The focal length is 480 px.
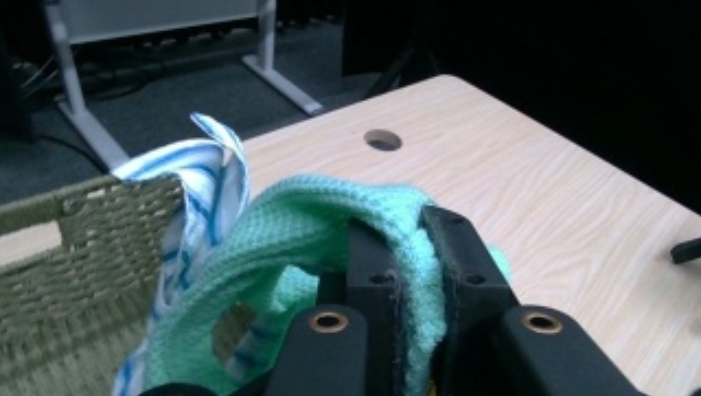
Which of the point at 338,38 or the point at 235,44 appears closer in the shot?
the point at 235,44

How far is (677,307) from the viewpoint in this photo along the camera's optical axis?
0.468 metres

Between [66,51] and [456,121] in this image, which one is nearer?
[456,121]

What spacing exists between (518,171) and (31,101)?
1680 mm

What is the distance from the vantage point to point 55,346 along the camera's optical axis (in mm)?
340

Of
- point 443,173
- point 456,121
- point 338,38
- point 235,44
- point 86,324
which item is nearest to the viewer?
point 86,324

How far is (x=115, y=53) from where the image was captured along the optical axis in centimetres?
198.8

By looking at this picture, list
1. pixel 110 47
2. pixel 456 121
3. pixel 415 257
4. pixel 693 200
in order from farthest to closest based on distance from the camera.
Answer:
pixel 110 47
pixel 693 200
pixel 456 121
pixel 415 257

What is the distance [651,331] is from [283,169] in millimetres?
408

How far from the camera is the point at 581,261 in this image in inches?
19.61

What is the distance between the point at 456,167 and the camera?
1.942 feet

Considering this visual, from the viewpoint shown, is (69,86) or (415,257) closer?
(415,257)

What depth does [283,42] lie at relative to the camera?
2.339 m

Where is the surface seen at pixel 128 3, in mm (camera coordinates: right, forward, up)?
(-725, 1590, 636)

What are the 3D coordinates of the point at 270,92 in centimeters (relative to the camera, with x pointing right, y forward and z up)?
(-32.4, 196.7, 42.7)

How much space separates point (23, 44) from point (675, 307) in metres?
2.033

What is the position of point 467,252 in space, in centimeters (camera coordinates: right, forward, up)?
(2.2, 8.7, -1.0)

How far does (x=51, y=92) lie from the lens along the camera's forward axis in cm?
167.6

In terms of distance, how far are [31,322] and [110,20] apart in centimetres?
151.1

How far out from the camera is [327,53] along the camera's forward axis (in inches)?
91.80

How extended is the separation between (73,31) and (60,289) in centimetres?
147.4

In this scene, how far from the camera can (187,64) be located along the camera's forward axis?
2.035 meters

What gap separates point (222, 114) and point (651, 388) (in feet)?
5.452
